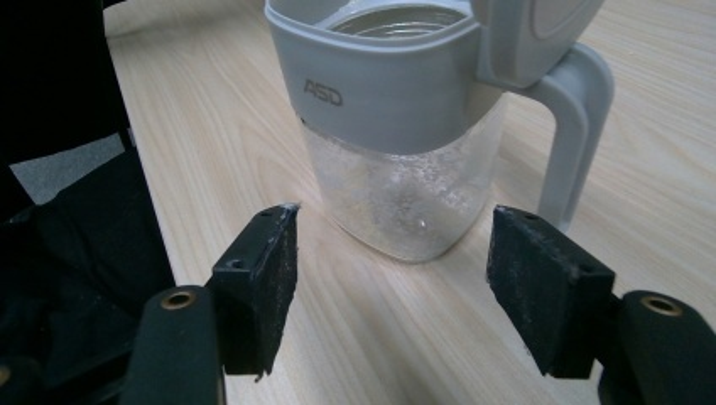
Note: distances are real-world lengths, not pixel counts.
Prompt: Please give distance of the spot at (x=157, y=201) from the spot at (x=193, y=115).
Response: 0.085 metres

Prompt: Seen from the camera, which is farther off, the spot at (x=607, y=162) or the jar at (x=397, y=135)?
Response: the spot at (x=607, y=162)

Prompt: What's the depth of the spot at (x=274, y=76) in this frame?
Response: 0.292 metres

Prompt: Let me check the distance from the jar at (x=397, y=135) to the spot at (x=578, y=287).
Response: 0.064 metres

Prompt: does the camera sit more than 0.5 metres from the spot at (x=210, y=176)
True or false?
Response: false

